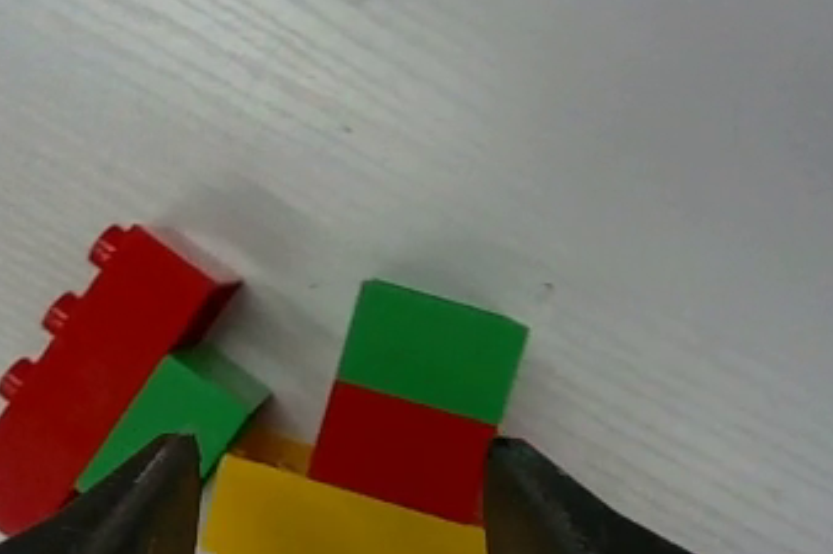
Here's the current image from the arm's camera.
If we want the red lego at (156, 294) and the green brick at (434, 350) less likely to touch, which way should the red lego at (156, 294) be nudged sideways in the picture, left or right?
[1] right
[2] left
2
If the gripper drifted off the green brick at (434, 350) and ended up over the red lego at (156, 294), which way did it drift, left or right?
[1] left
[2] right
1
